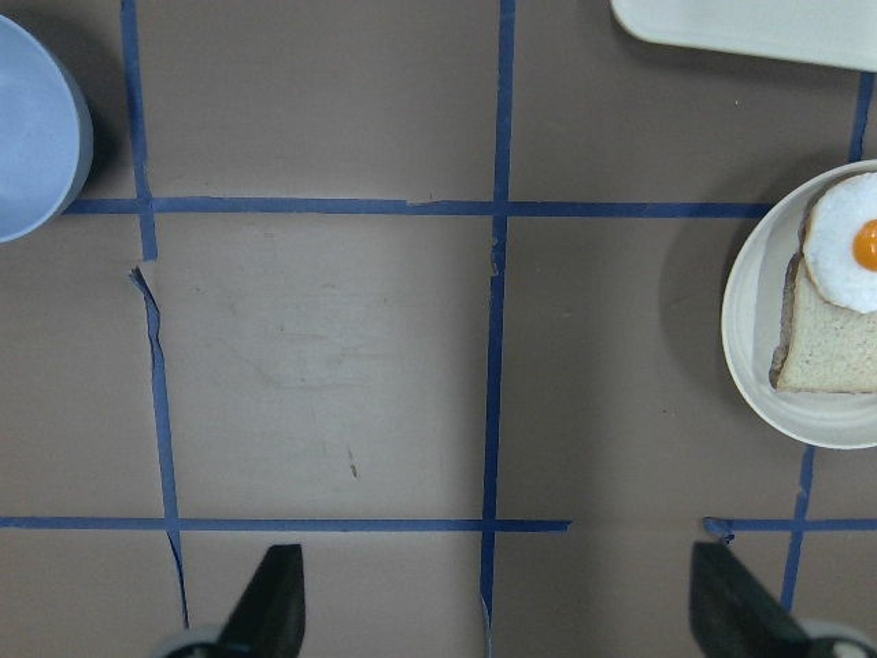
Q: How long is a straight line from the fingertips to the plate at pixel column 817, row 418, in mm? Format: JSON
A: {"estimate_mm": 395}
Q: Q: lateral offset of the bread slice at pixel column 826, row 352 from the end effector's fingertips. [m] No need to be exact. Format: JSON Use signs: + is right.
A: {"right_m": 0.25}
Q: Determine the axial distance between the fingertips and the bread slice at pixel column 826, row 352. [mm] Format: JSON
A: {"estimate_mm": 285}
